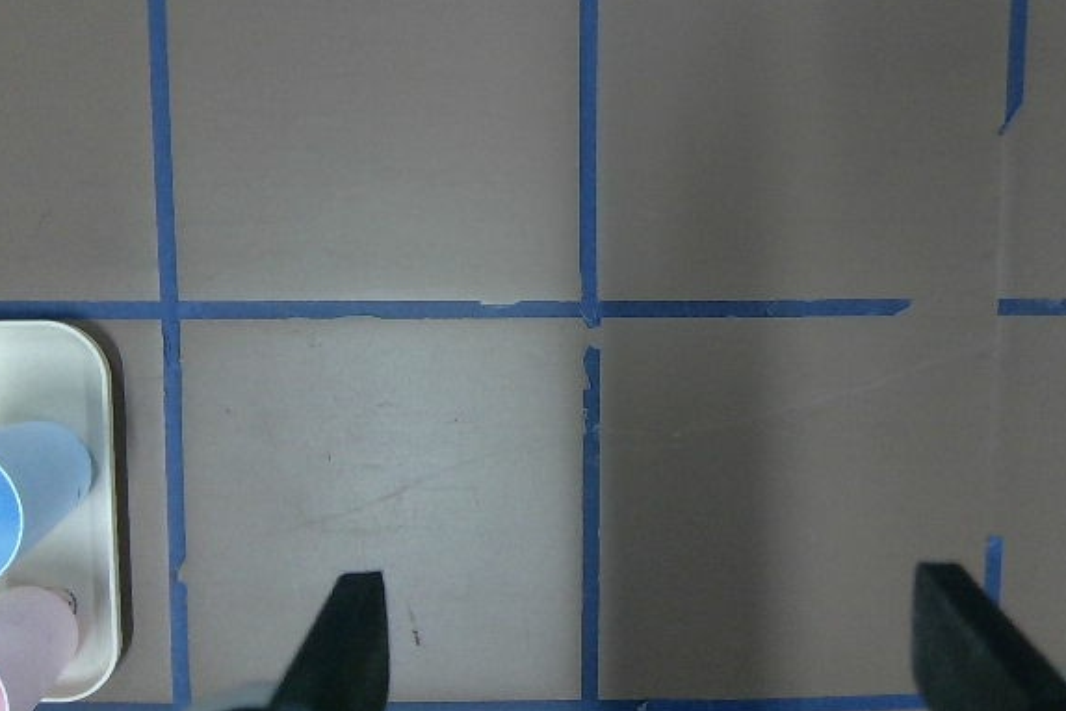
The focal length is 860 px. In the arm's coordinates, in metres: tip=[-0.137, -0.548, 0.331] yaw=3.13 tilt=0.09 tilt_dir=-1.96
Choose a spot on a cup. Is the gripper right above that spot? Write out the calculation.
Cup: at (36, 466)
Spot straight below the gripper: (587, 357)
Offset right in the picture ≈ -0.284 m
Offset up in the picture ≈ -0.043 m
Picture right, in the arm's axes = (cos(yaw), sin(yaw)) = (cos(3.13), sin(3.13)) = (-1.000, 0.012)
Picture up, in the arm's axes = (-sin(yaw), cos(yaw)) = (-0.012, -1.000)
Move = offset right * picture right + offset up * picture up = -0.284 * (-1.000, 0.012) + (-0.043) * (-0.012, -1.000) = (0.285, 0.040) m
Target = tip + move = (-0.137, -0.548) + (0.285, 0.040) = (0.148, -0.508) m
Distance to move = sqrt(0.285^2 + 0.040^2) = 0.288 m
Lined up (within 0.02 m)? 0.288 >= 0.02, so no
